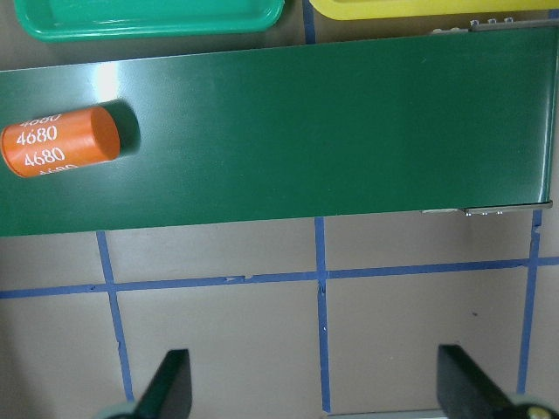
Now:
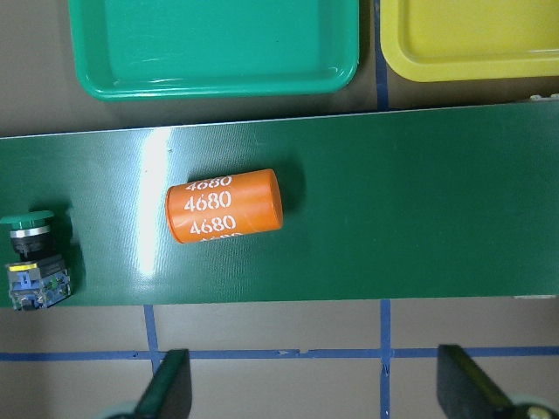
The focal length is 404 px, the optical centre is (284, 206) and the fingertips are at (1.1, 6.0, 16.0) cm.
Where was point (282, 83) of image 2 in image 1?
[214, 22]
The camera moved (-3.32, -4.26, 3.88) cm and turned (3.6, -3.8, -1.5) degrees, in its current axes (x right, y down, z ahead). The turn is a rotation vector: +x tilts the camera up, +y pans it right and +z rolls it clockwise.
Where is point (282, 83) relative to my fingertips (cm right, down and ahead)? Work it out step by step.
In image 1: (214, 22)
Lens distortion: small
With the camera's turn undone = (214, 22) rotated by (-3.6, 3.8, 1.5) degrees = (247, 52)
Parallax in x = 247 - 282 = -35 px
Pixels from centre = 247 - 284 = -37 px
Depth = (focal length × move right - pixels from centre × move ahead) / parallax = (404 × (-3.32) - (-37) × 3.88) / (-35) = (-1341.28 - (-143.56)) / (-35) = -1197.72 / (-35) = 34.2 cm
Right of the camera = (x - centre x) × depth / focal length = (282 - 284) × 34.2 / 404 = -0.2 cm
Down from the camera = (y - centre y) × depth / focal length = (83 - 206) × 34.2 / 404 = -10.4 cm
Offset = (right, down, depth) - fingertips = (-0.2, -10.4, 34.2) - (1.1, 6.0, 16.0) = (-1.3, -16.4, 18.2) cm
Would closing now pinch that exact spot? no
